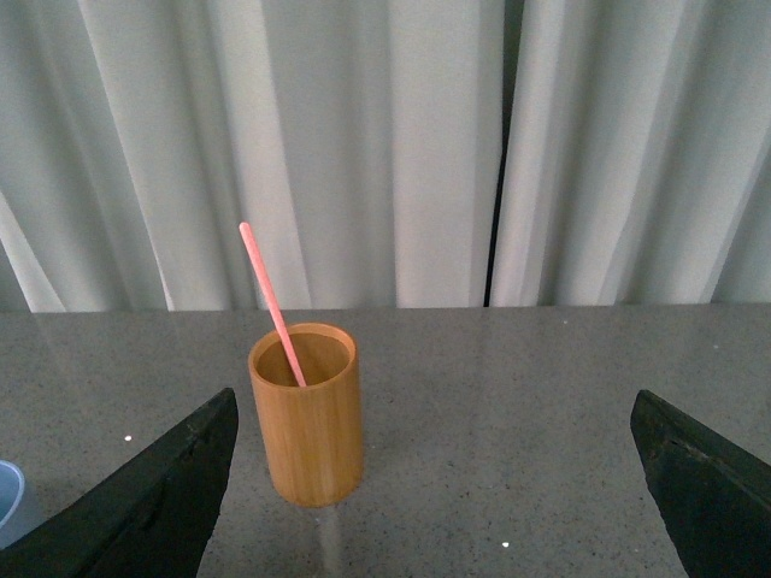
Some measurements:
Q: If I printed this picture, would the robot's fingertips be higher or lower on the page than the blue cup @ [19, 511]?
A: higher
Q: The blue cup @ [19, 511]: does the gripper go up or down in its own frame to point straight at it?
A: down
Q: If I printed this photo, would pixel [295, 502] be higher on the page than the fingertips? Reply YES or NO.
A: NO
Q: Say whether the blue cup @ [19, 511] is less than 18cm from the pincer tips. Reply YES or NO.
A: NO
